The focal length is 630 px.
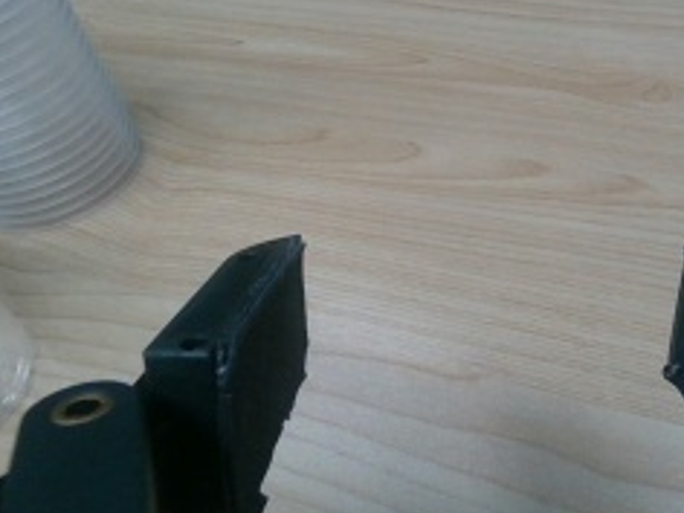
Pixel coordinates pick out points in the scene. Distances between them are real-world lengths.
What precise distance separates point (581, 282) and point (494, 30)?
16.1 centimetres

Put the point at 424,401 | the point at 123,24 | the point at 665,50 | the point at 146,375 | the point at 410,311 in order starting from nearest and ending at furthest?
the point at 146,375 → the point at 424,401 → the point at 410,311 → the point at 665,50 → the point at 123,24

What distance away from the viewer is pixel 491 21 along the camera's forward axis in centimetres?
30.8

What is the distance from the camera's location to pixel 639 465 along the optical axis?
15.5cm

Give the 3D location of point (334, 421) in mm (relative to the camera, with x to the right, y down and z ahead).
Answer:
(-1, 47, 180)

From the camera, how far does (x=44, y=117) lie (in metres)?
0.231

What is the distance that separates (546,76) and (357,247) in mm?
125

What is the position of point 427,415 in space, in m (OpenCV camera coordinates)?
(0.024, 0.045, 0.176)

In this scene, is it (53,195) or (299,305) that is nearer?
(299,305)

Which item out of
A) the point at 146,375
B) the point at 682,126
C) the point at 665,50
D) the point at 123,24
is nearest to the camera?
the point at 146,375

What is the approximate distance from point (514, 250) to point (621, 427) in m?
0.070

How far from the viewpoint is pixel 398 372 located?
0.614 feet

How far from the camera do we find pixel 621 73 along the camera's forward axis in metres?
0.264

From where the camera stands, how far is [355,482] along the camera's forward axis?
0.550 feet

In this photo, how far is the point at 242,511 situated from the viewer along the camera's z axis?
7.7 centimetres

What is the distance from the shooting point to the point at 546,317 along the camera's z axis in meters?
0.190

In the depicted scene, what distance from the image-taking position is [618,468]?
0.512ft

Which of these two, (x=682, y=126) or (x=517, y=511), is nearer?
(x=517, y=511)

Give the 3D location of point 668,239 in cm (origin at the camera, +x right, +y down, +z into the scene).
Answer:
(11.1, -0.6, 20.1)

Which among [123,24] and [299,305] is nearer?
[299,305]

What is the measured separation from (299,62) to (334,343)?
0.164 m

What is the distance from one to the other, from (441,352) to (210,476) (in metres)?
0.122

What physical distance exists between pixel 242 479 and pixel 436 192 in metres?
0.172
